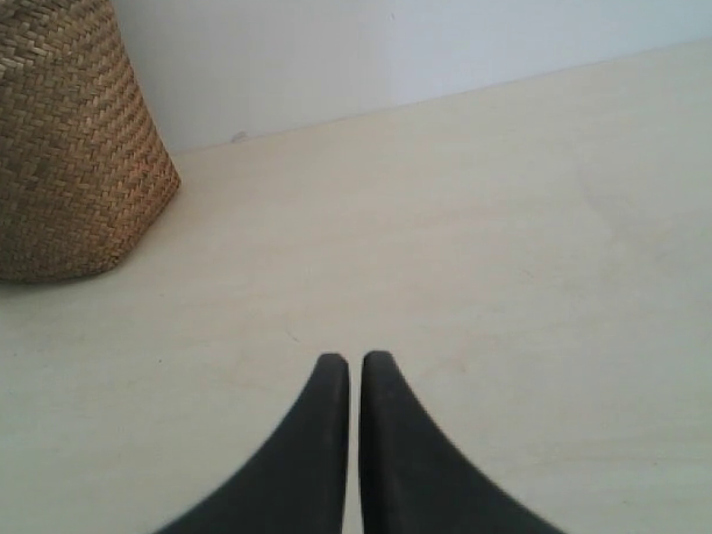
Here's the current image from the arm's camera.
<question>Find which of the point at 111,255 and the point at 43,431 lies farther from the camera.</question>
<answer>The more distant is the point at 111,255.</answer>
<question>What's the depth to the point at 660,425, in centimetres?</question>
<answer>Estimated at 28.5 centimetres.</answer>
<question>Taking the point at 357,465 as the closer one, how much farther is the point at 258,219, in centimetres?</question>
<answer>Just about 43.1 centimetres.</answer>
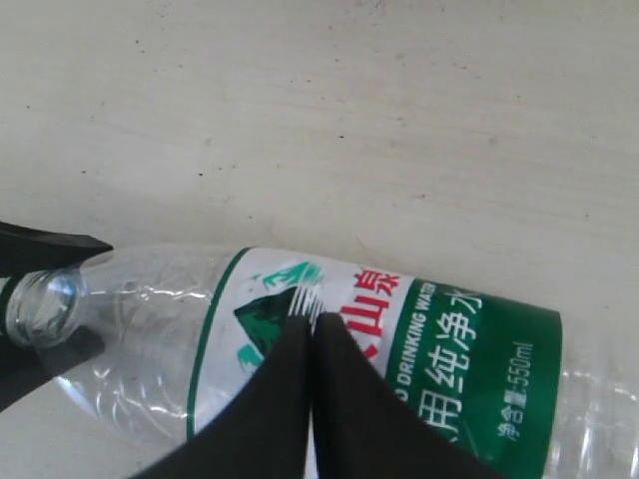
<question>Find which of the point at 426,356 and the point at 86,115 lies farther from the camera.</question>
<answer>The more distant is the point at 86,115.</answer>
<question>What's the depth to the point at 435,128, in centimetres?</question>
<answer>Estimated at 18.1 centimetres.</answer>
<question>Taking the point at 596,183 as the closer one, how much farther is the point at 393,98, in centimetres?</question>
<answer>Just about 2.7 centimetres.</answer>
